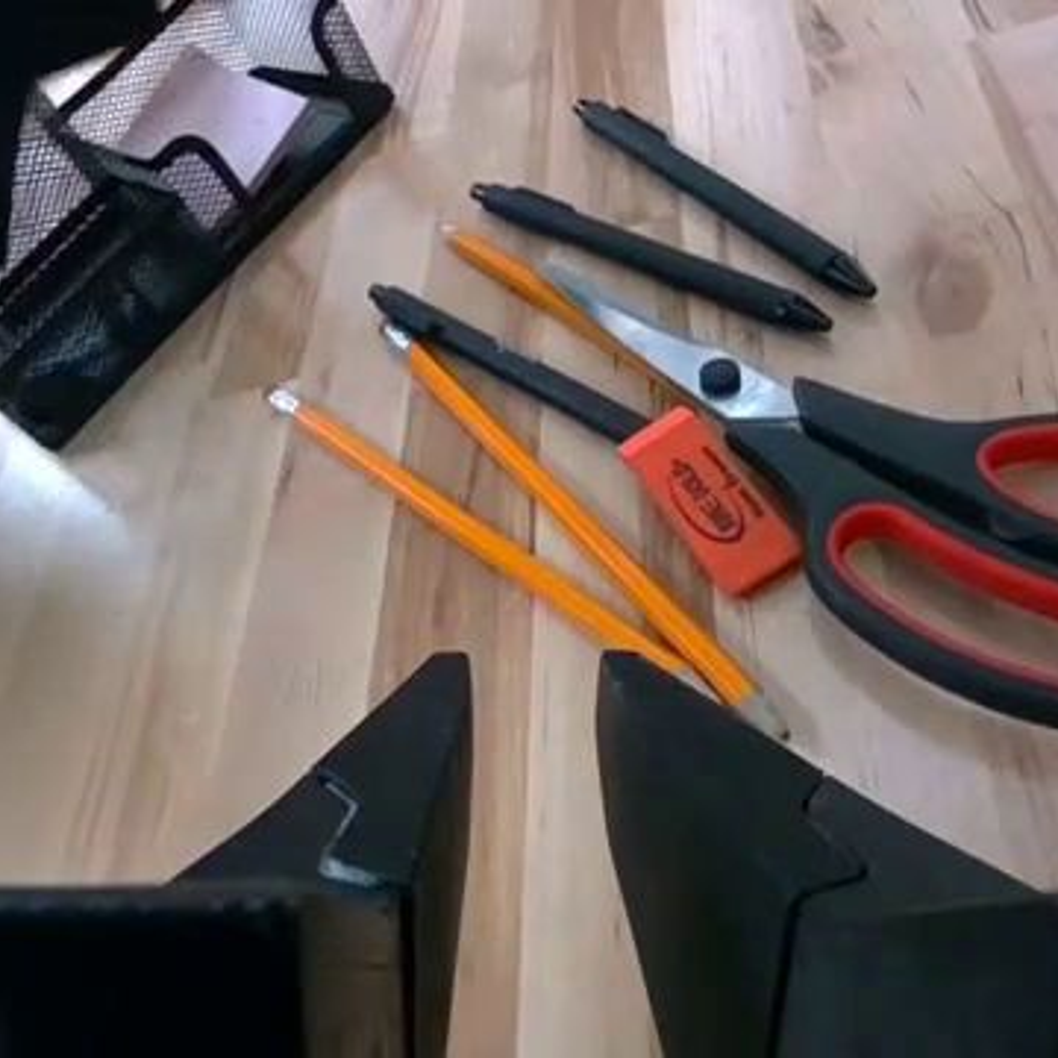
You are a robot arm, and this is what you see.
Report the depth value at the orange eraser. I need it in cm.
22.5 cm
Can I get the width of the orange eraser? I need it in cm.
1.9 cm
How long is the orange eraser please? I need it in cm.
5.0 cm
